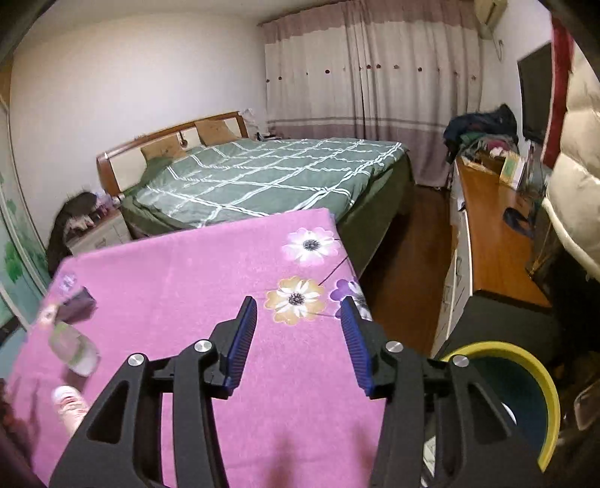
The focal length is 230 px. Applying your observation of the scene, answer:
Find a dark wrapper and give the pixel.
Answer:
[77, 302]

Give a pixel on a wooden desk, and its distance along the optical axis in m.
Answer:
(495, 240), 0.541 m

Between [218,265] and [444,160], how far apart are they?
2831 mm

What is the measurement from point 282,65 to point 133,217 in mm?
2894

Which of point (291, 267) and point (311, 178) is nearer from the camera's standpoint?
point (291, 267)

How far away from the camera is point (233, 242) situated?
1.061 feet

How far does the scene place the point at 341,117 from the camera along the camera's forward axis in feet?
8.782

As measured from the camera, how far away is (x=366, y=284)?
53.17 inches

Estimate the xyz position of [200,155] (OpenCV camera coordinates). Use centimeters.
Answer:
(-97.3, -90.8, 205.3)

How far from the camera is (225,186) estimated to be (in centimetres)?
122.5

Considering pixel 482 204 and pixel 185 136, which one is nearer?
pixel 482 204

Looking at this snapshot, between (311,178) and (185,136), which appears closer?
(311,178)

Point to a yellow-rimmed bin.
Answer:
[525, 390]

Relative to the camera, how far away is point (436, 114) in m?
1.976

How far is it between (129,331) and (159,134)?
2.540m

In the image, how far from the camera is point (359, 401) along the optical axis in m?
0.141

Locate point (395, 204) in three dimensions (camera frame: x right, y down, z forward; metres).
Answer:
(0.687, -0.292, 1.501)

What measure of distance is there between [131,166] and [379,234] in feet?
7.642

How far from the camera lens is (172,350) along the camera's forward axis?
18.9 cm

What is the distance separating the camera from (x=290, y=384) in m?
0.160
